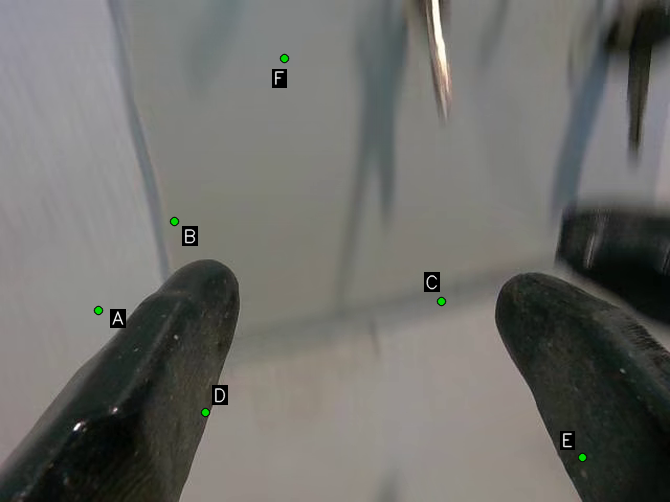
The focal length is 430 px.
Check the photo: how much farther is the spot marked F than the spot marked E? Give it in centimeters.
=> 8.6
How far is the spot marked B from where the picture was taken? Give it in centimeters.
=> 16.1
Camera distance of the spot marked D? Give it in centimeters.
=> 8.3
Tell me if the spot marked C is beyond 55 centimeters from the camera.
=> no
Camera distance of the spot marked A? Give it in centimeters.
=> 16.1
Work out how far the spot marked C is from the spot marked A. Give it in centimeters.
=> 15.5
